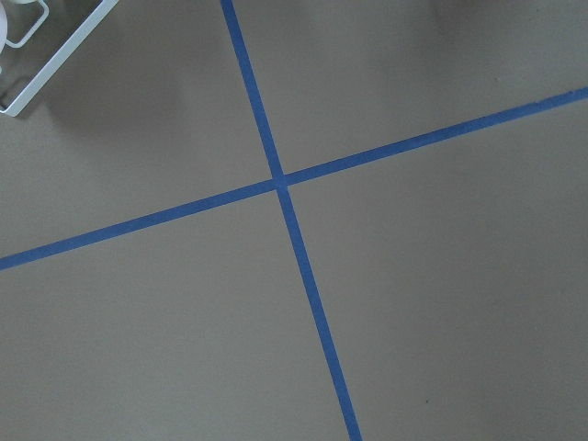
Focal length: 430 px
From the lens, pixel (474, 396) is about 0.37 metres away.
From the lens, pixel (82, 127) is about 0.37 metres away.
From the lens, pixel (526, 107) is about 0.37 metres away.
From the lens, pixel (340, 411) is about 0.37 metres away.
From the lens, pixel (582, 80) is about 0.37 metres away.
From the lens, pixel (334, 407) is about 0.37 metres away.
